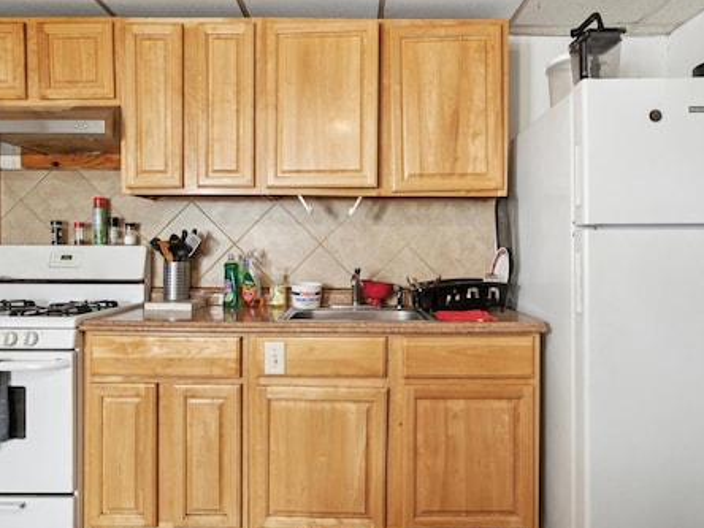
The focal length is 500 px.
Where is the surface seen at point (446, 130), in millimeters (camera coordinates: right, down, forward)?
(405, -571, 2124)

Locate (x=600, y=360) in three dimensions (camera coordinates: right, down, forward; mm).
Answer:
(787, 305, 1583)

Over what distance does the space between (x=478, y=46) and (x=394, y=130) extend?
1.65 ft

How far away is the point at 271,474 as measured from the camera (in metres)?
1.87

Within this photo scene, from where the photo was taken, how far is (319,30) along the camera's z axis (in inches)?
82.7

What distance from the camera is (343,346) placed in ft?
6.13

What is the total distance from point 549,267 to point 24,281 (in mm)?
2349

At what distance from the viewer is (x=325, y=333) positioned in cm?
188

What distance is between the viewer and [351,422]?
1866mm

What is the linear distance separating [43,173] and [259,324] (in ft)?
4.92

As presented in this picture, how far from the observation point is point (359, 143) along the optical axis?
83.4 inches

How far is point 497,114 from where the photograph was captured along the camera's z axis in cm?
212

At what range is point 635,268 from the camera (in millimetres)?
1569

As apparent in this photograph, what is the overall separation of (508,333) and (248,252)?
1.31 meters

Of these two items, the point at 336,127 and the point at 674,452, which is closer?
the point at 674,452

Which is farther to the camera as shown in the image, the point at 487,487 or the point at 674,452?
the point at 487,487

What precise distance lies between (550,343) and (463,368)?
0.34m

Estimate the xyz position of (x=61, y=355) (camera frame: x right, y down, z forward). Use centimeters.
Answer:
(-104, 33, 180)

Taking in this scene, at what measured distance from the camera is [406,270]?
250 cm

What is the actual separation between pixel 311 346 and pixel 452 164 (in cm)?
97
